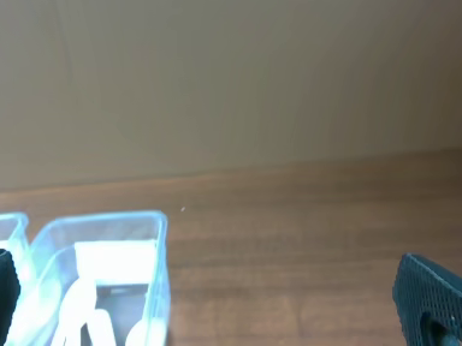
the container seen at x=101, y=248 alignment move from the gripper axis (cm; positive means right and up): [-12, -22]
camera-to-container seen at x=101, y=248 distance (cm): 42
